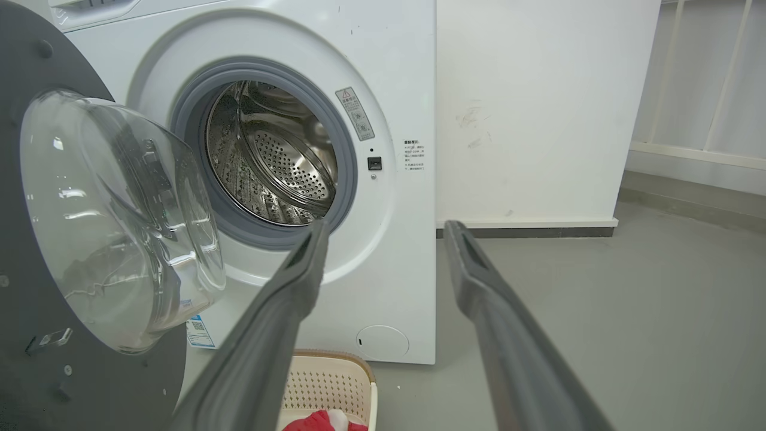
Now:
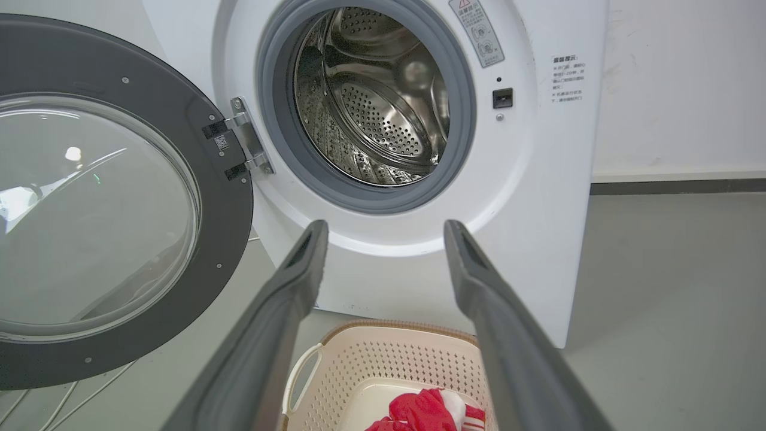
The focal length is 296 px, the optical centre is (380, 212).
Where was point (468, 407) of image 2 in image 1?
[351, 424]
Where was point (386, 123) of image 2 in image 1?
[296, 169]
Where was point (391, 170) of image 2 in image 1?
[299, 211]
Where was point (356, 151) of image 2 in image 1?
[266, 191]
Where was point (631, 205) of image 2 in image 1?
[496, 247]
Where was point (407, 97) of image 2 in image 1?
[315, 148]
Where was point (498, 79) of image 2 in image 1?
[371, 149]
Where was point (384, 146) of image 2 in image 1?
[293, 189]
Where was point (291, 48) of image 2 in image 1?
[206, 103]
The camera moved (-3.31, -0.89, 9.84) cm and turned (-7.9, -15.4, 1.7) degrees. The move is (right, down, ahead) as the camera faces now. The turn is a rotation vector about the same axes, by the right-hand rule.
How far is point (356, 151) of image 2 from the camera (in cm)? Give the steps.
In image 1: (266, 191)
Lens distortion: small
Without the rotation = (266, 191) rotated by (7.9, 15.4, -1.7) degrees = (348, 154)
Shift in x = 348 - 356 = -8 px, too small to triangulate
Depth ≈ 75.1 cm
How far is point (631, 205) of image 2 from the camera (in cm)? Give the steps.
In image 1: (496, 247)
Lens distortion: too large to triangulate
Depth ≈ 83.7 cm
